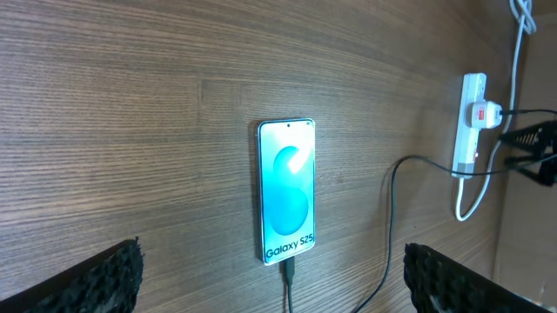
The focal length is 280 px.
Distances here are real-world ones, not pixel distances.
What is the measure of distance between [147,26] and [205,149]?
100 millimetres

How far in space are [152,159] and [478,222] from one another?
78.0 centimetres

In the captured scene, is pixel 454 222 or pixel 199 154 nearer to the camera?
pixel 199 154

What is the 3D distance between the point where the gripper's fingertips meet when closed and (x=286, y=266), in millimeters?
230

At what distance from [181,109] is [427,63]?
402mm

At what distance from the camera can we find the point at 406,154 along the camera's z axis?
0.44 metres

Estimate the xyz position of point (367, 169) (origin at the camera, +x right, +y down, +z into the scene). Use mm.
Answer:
(120, 17, 383)

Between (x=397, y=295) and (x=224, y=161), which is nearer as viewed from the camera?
(x=224, y=161)

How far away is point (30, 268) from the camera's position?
0.18m

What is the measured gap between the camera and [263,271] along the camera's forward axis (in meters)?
0.29

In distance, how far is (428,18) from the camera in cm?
43.3

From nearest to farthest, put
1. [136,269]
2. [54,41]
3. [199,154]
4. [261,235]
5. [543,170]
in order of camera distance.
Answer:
[136,269]
[54,41]
[199,154]
[261,235]
[543,170]

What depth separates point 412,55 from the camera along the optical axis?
0.42 metres

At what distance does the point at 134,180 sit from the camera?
20.7 cm

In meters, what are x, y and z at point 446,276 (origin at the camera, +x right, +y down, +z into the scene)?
(0.046, 0.033, 0.077)

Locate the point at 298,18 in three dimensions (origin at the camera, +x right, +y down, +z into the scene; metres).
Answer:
(0.020, -0.139, 0.281)

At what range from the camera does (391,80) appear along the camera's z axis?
0.39 meters

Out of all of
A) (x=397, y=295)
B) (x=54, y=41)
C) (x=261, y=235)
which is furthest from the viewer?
(x=397, y=295)

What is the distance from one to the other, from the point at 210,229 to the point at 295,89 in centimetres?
15.9

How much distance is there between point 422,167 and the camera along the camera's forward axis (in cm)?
47.9

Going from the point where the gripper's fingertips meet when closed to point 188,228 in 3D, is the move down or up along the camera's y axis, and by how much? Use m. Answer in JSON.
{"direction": "down", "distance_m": 0.026}

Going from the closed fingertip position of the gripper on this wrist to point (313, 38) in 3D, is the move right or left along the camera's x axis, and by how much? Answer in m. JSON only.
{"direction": "right", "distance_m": 0.038}

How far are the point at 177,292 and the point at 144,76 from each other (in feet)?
0.58

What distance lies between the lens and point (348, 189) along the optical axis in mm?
363

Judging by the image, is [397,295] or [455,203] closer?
[397,295]

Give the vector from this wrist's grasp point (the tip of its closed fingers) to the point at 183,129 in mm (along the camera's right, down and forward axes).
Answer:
(-75, -56, 129)

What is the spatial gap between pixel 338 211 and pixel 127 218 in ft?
0.78
